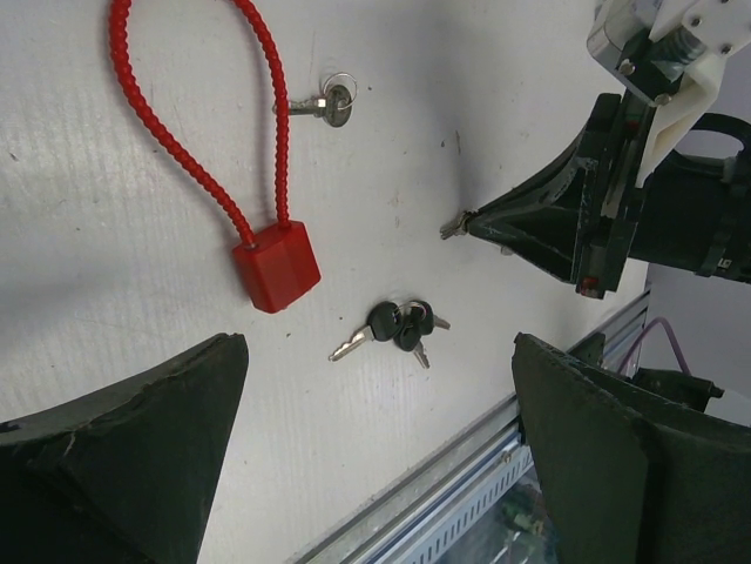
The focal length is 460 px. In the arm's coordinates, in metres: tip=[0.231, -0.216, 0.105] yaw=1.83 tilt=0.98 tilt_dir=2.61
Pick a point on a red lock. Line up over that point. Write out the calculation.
Red lock: pixel (277, 269)
Going straight down, the gripper lands at: (252, 297)
Gap right in the image ≈ 0.010 m
Gap up in the image ≈ 0.012 m
Image right, in the arm's axes = (cos(yaw), sin(yaw)) = (cos(1.83), sin(1.83)) = (-0.256, 0.967)
Image up, in the arm's axes = (-sin(yaw), cos(yaw)) = (-0.967, -0.256)
Move = gap right × image right + gap up × image up = 0.010 × (-0.256, 0.967) + 0.012 × (-0.967, -0.256) = (-0.014, 0.007) m
Target = tip + move = (0.231, -0.216) + (-0.014, 0.007) = (0.217, -0.209) m
Distance to move = √((-0.014)² + 0.007²) = 0.016 m
Lined up before the move (within 0.02 m)? 0.016 < 0.02, so yes
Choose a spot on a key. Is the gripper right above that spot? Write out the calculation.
Key: pixel (384, 320)
Going straight down, the gripper lands at: (252, 297)
Gap right in the image ≈ 0.092 m
Gap up in the image ≈ -0.035 m
Image right, in the arm's axes = (cos(yaw), sin(yaw)) = (cos(1.83), sin(1.83)) = (-0.256, 0.967)
Image up, in the arm's axes = (-sin(yaw), cos(yaw)) = (-0.967, -0.256)
Move = gap right × image right + gap up × image up = 0.092 × (-0.256, 0.967) + (-0.035) × (-0.967, -0.256) = (0.010, 0.098) m
Target = tip + move = (0.231, -0.216) + (0.010, 0.098) = (0.241, -0.118) m
Distance to move = √(0.010² + 0.098²) = 0.099 m
Lined up (within 0.02 m)? 0.099 ≥ 0.02, so no
